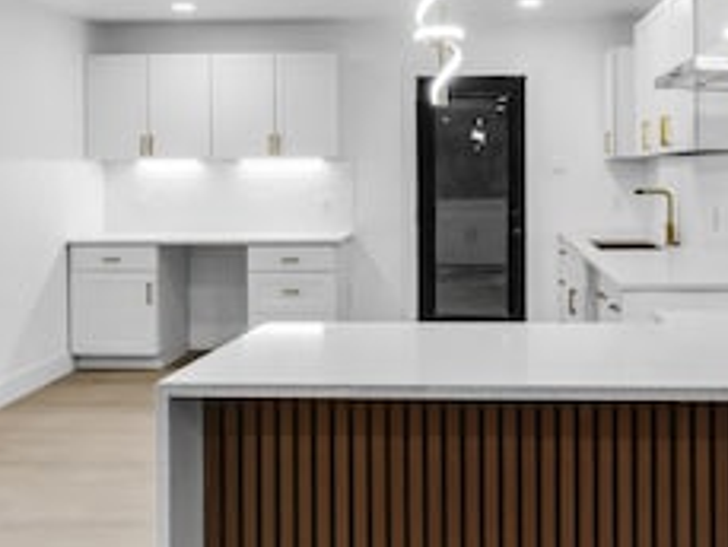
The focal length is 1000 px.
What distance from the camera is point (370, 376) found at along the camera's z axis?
7.12 feet

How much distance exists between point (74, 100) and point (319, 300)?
2134 mm

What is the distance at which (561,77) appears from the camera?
6880 mm

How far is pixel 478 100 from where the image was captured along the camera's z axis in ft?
22.9

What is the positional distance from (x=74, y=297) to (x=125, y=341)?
1.48 ft

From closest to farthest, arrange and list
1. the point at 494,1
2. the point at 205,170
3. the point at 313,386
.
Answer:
the point at 313,386
the point at 494,1
the point at 205,170

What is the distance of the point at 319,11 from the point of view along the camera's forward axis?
6.42 m

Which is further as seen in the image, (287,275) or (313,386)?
(287,275)

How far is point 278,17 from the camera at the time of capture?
267 inches

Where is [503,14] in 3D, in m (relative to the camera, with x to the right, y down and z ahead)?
(0.95, -1.76, 6.54)

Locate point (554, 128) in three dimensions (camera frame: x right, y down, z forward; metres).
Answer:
(1.37, -1.04, 6.93)

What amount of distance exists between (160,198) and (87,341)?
1161 mm

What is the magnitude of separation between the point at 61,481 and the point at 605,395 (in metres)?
3.10

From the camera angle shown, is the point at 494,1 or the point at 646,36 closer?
the point at 646,36

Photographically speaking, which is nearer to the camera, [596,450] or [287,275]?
[596,450]

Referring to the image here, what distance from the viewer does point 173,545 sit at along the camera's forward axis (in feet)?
7.34

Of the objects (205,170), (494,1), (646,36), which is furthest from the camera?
(205,170)

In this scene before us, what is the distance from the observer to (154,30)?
7.16m

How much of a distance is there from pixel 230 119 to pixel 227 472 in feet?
15.5

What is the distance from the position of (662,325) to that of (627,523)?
664 millimetres

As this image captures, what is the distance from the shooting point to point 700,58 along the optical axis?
3.68 m

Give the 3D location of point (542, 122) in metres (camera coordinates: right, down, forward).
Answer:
(1.28, -1.09, 6.93)

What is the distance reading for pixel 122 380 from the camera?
6.52 meters
